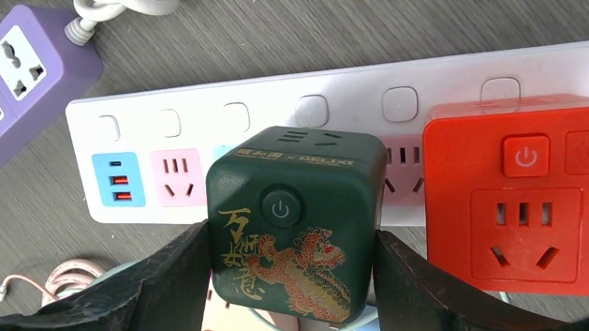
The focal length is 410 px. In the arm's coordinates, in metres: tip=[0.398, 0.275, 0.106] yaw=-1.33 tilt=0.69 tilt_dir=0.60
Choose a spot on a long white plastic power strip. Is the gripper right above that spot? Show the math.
Long white plastic power strip: at (171, 128)
Where the gripper would land: (293, 234)
Gap right in the picture ≈ -0.090 m
Gap up in the picture ≈ 0.030 m
Picture right, in the arm's axes = (cos(yaw), sin(yaw)) = (cos(-1.33), sin(-1.33)) = (0.238, -0.971)
Picture up, in the arm's axes = (-sin(yaw), cos(yaw)) = (0.971, 0.238)
Move = gap right × picture right + gap up × picture up = -0.090 × (0.238, -0.971) + 0.030 × (0.971, 0.238) = (0.008, 0.095) m
New position = tip + move = (0.398, 0.275) + (0.008, 0.095) = (0.406, 0.370) m
Distance to move = √(0.008² + 0.095²) = 0.095 m
Lined up (within 0.02 m)? 0.095 ≥ 0.02, so no
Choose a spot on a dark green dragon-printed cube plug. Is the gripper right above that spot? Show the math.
Dark green dragon-printed cube plug: at (295, 183)
Where the gripper would land: (293, 234)
Gap right in the picture ≈ 0.006 m
Gap up in the picture ≈ 0.023 m
Picture right, in the arm's axes = (cos(yaw), sin(yaw)) = (cos(-1.33), sin(-1.33)) = (0.238, -0.971)
Picture up, in the arm's axes = (-sin(yaw), cos(yaw)) = (0.971, 0.238)
Move = gap right × picture right + gap up × picture up = 0.006 × (0.238, -0.971) + 0.023 × (0.971, 0.238) = (0.024, 0.000) m
New position = tip + move = (0.398, 0.275) + (0.024, 0.000) = (0.422, 0.275) m
Distance to move = √(0.024² + 0.000²) = 0.024 m
Lined up (within 0.02 m)? 0.024 ≥ 0.02, so no
